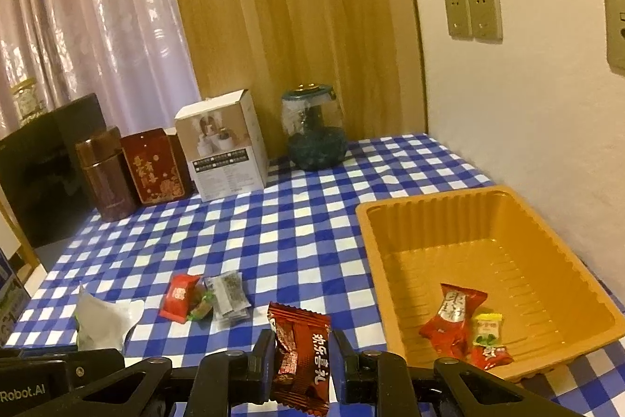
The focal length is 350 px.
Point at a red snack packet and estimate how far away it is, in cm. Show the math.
Position in the image: (176, 302)
Opposite edges: (171, 320), (186, 274)
Span in the image = √((186 − 171)² + (320 − 274)²) = 48 px
Real span ≈ 6.3 cm
Depth = focal length × real span / span in the image = 350 × 6.3 / 48 = 45.9 cm
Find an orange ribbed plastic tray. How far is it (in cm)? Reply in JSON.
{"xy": [482, 239], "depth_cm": 42.9}
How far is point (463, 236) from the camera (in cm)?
43.1
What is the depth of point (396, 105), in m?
0.757
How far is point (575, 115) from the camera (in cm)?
30.7
